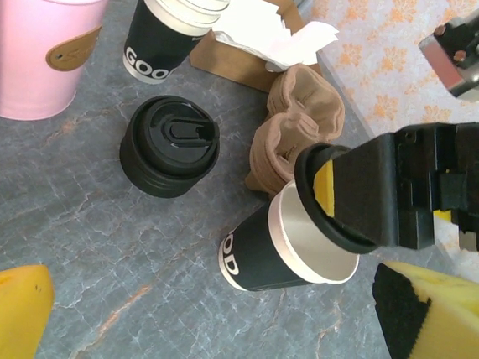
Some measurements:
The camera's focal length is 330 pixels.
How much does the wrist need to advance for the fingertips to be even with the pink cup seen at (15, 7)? 15.4 centimetres
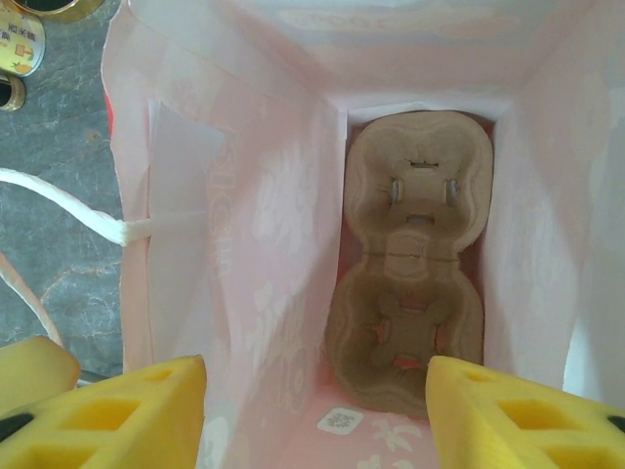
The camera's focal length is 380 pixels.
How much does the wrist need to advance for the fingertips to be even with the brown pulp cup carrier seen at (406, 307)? 15.6 centimetres
